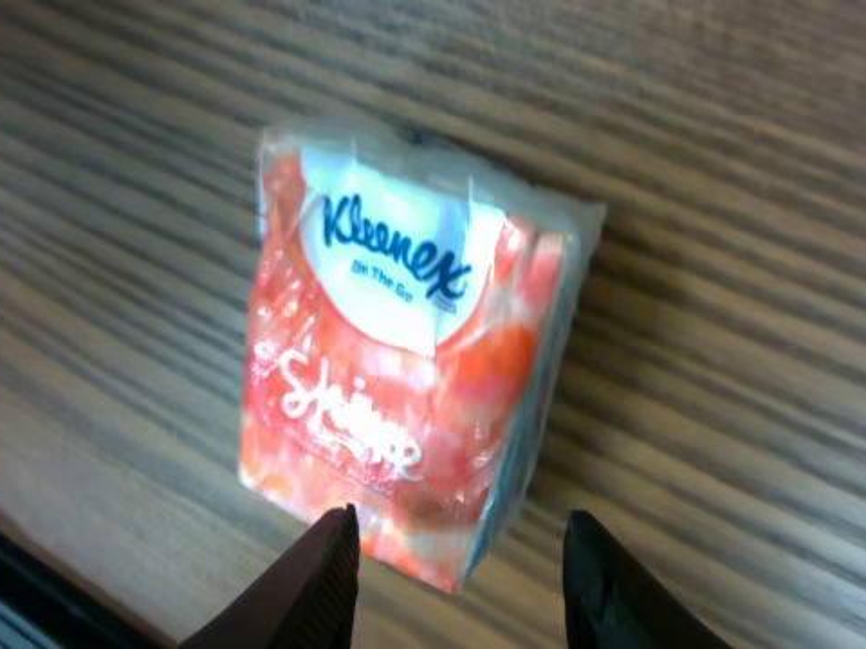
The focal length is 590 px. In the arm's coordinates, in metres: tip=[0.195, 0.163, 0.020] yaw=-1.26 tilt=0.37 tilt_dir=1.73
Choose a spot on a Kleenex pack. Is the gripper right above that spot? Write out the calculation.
Kleenex pack: at (403, 361)
Going straight down, the gripper lands at: (471, 515)
Gap right in the picture ≈ -0.013 m
Gap up in the picture ≈ 0.026 m
Picture right, in the arm's axes = (cos(yaw), sin(yaw)) = (cos(-1.26), sin(-1.26)) = (0.306, -0.952)
Picture up, in the arm's axes = (-sin(yaw), cos(yaw)) = (0.952, 0.306)
Move = gap right × picture right + gap up × picture up = -0.013 × (0.306, -0.952) + 0.026 × (0.952, 0.306) = (0.021, 0.020) m
Target = tip + move = (0.195, 0.163) + (0.021, 0.020) = (0.216, 0.183) m
Distance to move = √(0.021² + 0.020²) = 0.029 m
Lined up (within 0.02 m)? 0.029 ≥ 0.02, so no
